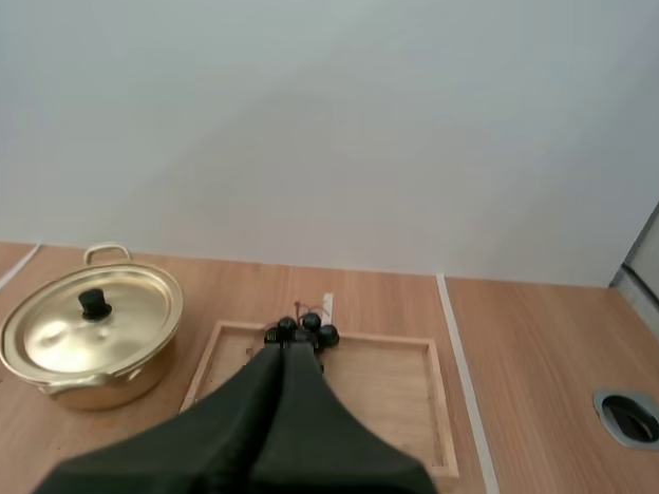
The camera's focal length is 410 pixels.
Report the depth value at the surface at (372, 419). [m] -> 0.410 m.
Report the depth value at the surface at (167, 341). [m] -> 0.405 m.
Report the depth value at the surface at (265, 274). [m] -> 0.600 m.
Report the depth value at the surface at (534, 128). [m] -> 0.479 m.
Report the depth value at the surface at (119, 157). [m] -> 0.536 m.
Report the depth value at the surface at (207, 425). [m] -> 0.066 m.
